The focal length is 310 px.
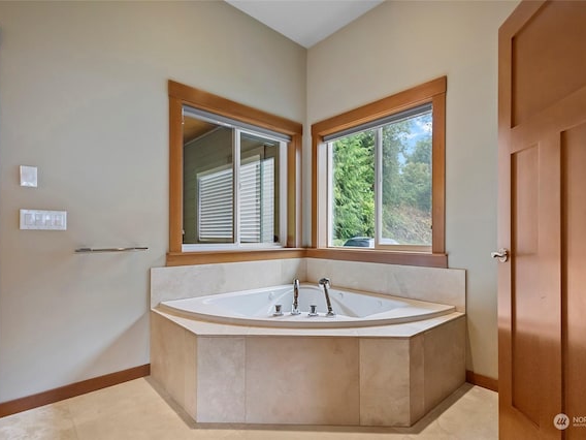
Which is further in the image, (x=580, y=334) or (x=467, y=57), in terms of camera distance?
(x=467, y=57)

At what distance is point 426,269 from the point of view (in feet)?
7.39

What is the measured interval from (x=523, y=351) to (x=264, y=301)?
1836mm

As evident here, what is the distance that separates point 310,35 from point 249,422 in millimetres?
3220

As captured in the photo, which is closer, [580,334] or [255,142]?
[580,334]

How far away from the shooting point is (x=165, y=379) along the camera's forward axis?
1961 mm

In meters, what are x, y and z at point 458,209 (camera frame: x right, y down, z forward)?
(1.14, -0.07, 2.12)

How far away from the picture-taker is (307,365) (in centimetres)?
158

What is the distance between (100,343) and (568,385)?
234 cm

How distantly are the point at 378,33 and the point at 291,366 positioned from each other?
2.64 metres

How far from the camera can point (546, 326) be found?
3.60 feet

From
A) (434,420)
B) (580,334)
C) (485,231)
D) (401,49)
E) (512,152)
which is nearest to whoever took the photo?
(580,334)

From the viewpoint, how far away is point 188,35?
7.97 feet

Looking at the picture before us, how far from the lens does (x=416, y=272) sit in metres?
2.30

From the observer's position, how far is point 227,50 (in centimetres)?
266

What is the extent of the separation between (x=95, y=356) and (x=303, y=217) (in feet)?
6.66

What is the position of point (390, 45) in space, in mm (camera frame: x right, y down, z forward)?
(799, -1421, 2528)

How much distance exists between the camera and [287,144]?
3.22 metres

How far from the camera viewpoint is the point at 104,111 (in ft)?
6.68

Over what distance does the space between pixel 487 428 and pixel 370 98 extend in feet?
7.82

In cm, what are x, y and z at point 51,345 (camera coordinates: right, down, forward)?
(-138, 72, 182)

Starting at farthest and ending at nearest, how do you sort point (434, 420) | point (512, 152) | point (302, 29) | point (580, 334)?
point (302, 29) → point (434, 420) → point (512, 152) → point (580, 334)

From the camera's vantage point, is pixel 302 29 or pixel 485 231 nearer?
pixel 485 231
